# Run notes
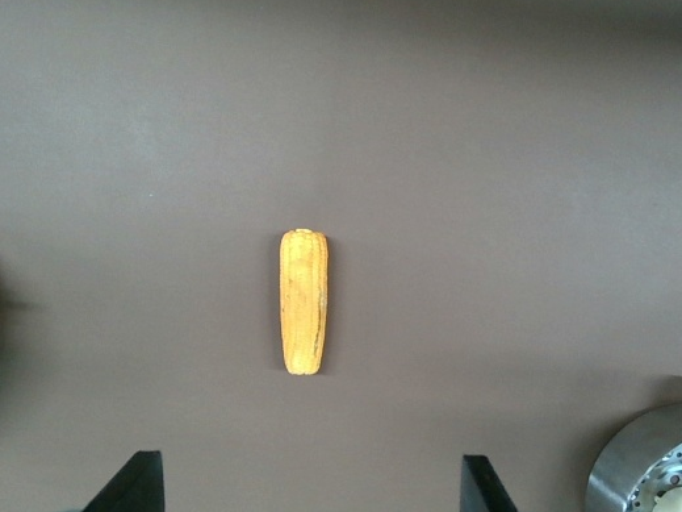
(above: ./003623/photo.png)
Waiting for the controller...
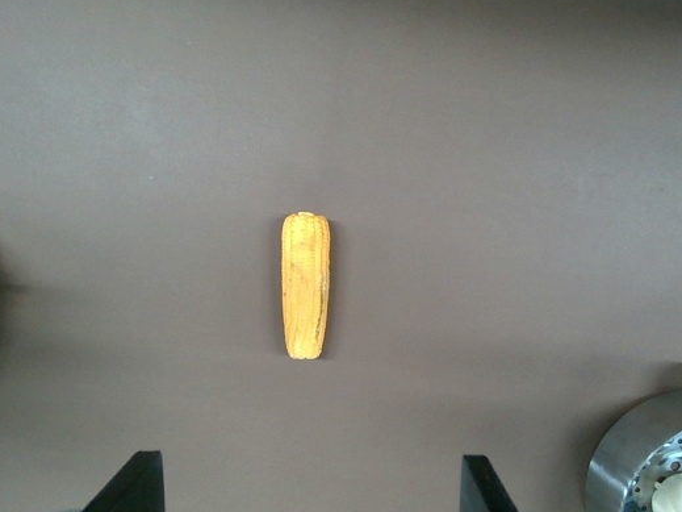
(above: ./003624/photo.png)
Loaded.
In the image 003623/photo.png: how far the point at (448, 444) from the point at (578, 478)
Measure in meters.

0.161

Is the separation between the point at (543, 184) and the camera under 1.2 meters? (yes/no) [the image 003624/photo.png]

yes

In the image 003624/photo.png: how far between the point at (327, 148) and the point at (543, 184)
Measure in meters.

0.238

